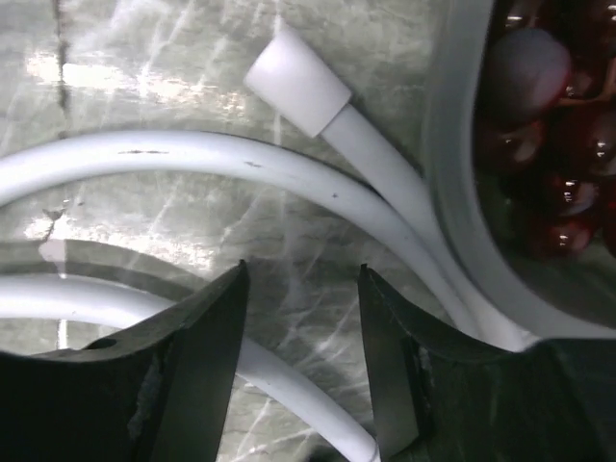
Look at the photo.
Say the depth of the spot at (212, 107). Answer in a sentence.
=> The estimated depth of the spot at (212, 107) from the camera is 0.133 meters.
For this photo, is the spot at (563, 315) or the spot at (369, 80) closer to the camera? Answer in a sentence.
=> Of the spot at (563, 315) and the spot at (369, 80), the lower depth value goes to the spot at (563, 315).
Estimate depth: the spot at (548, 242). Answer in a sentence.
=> The spot at (548, 242) appears at a camera distance of 0.123 meters.
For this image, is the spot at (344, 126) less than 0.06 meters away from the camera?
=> no
